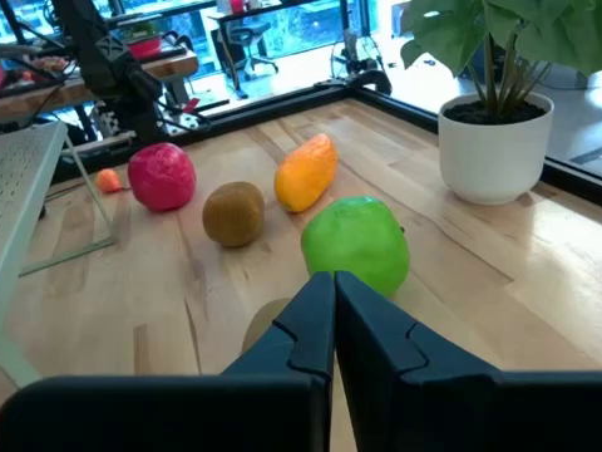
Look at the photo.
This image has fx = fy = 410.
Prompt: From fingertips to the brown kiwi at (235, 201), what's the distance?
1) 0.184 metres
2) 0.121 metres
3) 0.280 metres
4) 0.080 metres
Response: 3

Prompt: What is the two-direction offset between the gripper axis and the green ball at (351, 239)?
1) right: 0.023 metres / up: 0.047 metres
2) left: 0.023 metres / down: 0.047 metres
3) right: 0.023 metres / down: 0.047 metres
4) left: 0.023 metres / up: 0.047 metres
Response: 3

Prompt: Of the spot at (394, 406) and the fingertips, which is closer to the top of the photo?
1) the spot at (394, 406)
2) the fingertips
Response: 2

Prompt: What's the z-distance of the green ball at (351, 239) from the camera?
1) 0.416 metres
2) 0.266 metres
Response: 2

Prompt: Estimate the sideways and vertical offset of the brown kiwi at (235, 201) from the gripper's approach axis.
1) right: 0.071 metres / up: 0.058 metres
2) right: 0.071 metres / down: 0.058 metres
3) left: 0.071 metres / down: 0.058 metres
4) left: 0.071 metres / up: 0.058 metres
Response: 3

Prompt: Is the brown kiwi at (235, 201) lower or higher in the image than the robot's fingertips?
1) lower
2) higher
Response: 2

